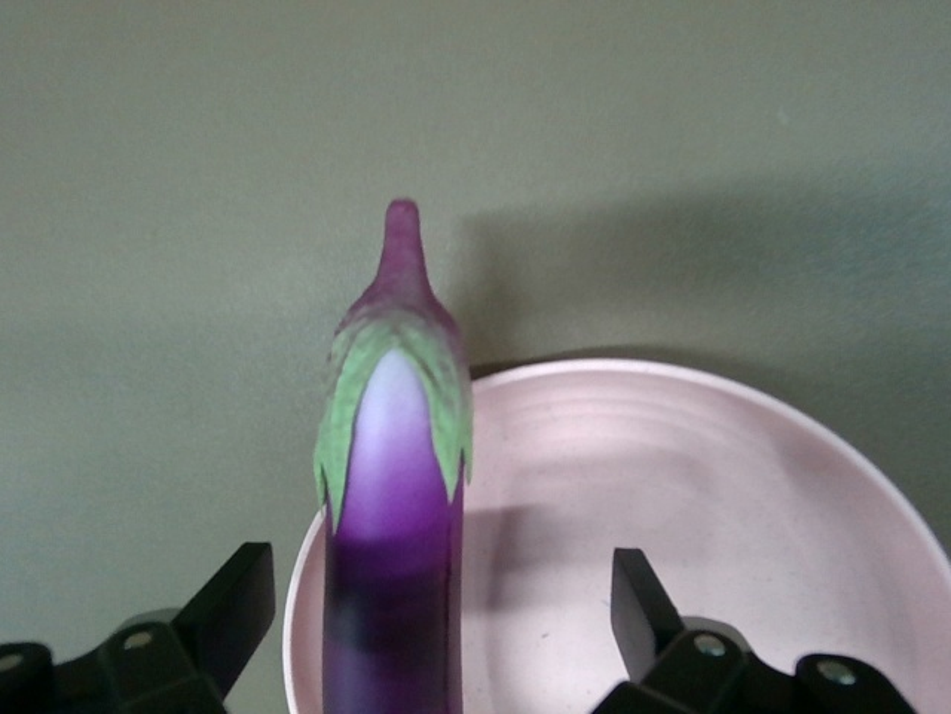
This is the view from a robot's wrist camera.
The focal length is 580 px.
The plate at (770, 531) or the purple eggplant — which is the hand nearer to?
purple eggplant
